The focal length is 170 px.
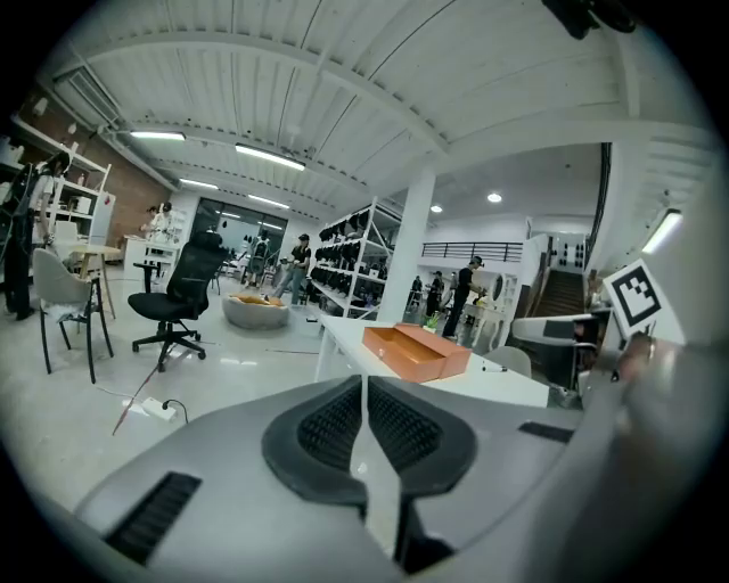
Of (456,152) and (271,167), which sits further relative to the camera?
(271,167)

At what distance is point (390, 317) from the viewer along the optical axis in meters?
2.211

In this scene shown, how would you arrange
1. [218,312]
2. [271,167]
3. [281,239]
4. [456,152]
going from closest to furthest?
[456,152]
[218,312]
[271,167]
[281,239]

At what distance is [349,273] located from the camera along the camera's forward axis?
2194mm

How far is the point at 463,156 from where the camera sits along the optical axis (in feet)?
5.272

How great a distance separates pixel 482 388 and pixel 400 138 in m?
2.831

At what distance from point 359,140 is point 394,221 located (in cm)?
140.1

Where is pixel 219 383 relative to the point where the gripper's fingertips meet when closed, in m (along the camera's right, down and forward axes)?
(-1.126, 0.658, 0.891)

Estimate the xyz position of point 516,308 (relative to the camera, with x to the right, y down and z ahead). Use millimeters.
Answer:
(2631, 289, 2398)

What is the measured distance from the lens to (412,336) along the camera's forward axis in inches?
21.54

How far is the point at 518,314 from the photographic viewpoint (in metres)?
2.367

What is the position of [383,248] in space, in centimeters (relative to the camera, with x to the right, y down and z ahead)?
(25.5, -57.1, 225.4)

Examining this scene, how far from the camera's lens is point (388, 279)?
2.271 meters

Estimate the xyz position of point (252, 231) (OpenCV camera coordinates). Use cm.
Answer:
(-380.9, -203.6, 509.4)

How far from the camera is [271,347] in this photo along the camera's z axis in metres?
1.793

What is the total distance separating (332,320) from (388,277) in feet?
5.322

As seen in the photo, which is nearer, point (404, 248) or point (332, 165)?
point (404, 248)

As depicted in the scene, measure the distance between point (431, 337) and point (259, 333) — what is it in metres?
2.218

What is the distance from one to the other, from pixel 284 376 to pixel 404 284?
1.728 m

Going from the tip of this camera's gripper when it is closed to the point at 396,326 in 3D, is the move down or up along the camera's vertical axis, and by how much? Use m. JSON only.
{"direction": "down", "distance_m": 0.079}

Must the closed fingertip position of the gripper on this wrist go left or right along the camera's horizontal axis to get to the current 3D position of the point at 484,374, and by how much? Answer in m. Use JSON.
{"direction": "right", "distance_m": 0.422}

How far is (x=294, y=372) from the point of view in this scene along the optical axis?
1490 mm

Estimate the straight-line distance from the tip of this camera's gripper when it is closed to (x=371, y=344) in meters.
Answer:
0.438

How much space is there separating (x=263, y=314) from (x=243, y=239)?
14.889ft

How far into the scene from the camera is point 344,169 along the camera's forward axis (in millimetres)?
2979

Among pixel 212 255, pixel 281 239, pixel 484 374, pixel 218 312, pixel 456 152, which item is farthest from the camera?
pixel 281 239
